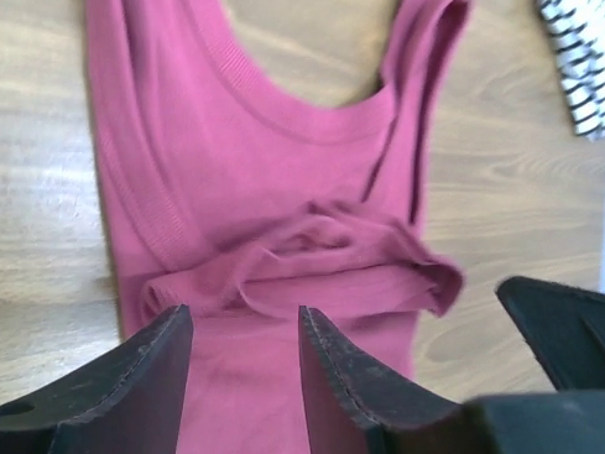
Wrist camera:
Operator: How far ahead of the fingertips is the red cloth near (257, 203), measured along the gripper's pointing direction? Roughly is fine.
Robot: Roughly 10 cm
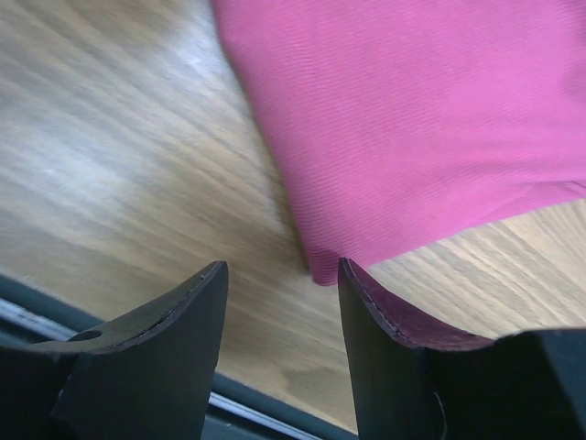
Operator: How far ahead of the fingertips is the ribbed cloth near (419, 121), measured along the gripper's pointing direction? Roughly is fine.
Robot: Roughly 4 cm
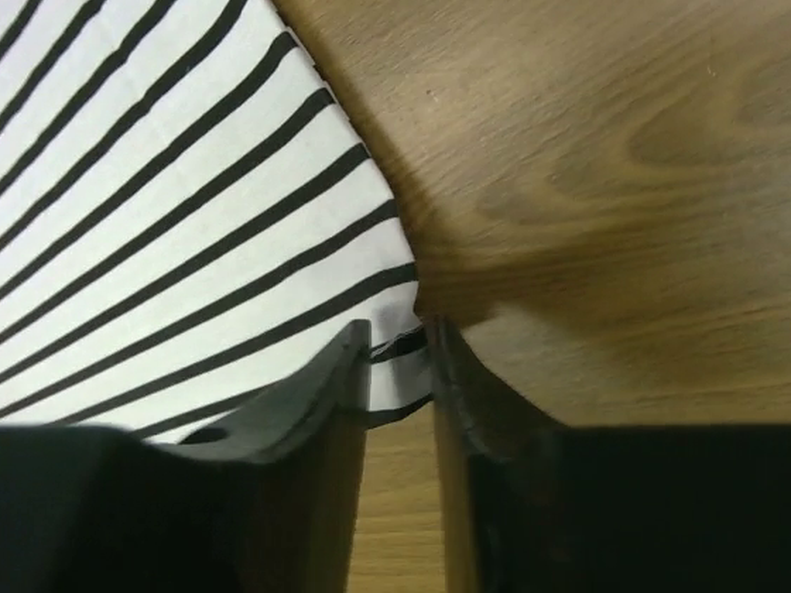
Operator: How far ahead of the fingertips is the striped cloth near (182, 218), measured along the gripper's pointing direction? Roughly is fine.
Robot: Roughly 6 cm
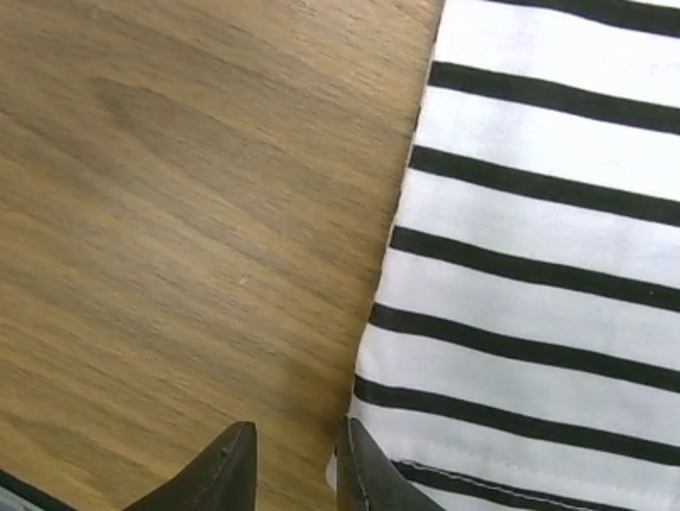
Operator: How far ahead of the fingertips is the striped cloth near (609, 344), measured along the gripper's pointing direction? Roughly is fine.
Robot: Roughly 2 cm
